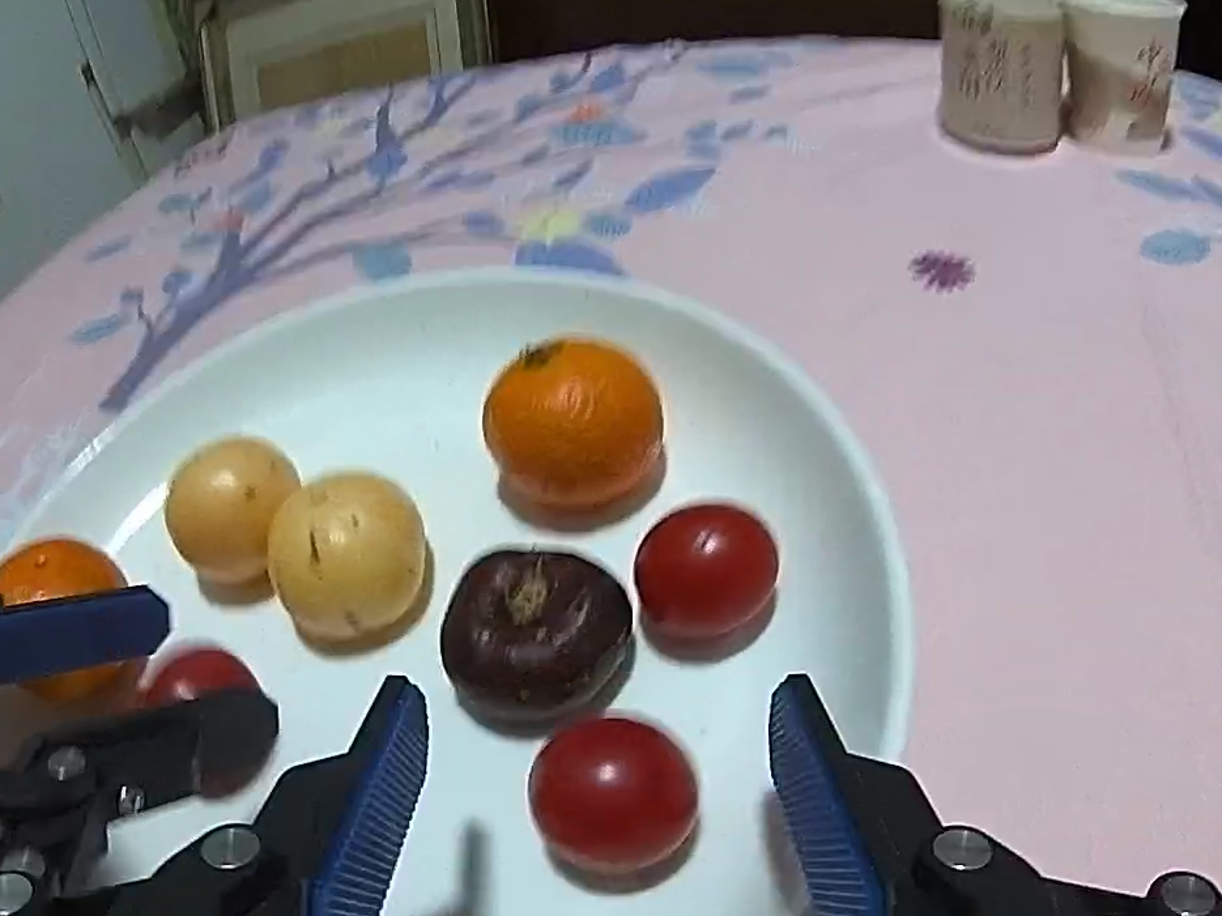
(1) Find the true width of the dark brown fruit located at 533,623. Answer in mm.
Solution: 42
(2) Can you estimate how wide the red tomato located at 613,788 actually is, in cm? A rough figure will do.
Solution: 3
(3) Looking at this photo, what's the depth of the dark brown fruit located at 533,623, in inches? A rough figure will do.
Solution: 7
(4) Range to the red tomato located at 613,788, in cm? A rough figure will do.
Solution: 13
